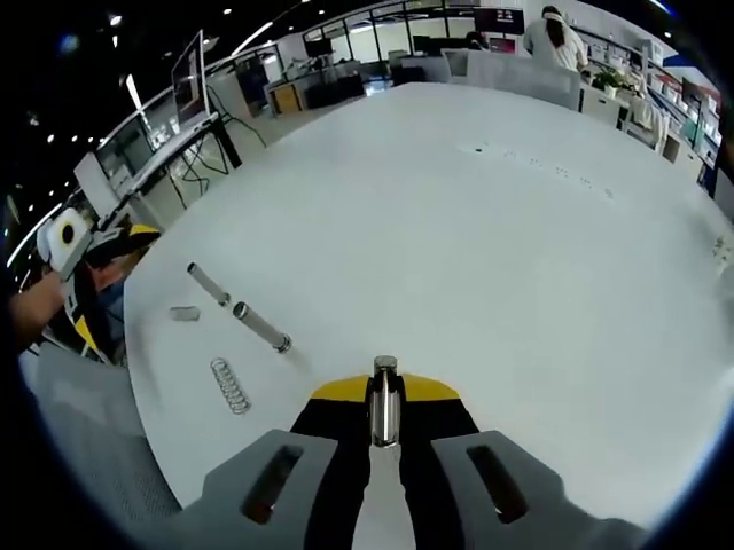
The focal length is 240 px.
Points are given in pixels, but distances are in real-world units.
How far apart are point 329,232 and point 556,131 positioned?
1.784 feet

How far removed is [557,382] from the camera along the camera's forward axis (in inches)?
4.67

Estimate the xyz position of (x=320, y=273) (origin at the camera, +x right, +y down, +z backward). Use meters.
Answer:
(-0.052, 0.003, -0.218)

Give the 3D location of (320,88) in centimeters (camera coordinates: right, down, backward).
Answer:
(-110.4, -351.8, -364.7)

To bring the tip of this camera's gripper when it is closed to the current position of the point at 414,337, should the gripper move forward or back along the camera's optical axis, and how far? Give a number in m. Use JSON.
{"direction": "forward", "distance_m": 0.039}

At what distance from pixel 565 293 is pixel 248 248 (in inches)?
13.24

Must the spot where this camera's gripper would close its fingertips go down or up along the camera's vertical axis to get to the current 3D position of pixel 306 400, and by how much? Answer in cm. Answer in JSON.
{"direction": "down", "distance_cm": 3.0}

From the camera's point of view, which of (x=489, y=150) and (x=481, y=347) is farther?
(x=489, y=150)

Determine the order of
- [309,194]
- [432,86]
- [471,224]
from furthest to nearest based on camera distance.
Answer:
[432,86] > [309,194] > [471,224]

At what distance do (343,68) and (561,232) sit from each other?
17.471 ft

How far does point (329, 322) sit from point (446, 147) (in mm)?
318

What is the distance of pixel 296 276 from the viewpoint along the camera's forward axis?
221 mm

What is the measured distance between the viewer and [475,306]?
0.170 m

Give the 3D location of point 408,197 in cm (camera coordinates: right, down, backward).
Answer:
(3.6, -8.2, -26.5)

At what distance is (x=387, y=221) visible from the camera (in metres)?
0.246

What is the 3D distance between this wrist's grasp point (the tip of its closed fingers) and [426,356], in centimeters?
4.1

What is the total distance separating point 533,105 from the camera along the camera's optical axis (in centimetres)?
50.0

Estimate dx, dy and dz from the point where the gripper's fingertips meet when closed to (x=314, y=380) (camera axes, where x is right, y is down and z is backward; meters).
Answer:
(-0.049, 0.017, -0.030)

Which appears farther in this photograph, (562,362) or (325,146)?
(325,146)

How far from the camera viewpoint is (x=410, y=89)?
699 millimetres

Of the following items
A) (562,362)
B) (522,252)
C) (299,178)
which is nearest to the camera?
(562,362)

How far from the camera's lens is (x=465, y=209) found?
23.8cm

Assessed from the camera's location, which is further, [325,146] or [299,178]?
[325,146]

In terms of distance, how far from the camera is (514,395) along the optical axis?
123 millimetres

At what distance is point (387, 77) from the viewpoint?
3.702 metres

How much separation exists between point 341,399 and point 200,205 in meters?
0.523

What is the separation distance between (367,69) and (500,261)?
544.0cm
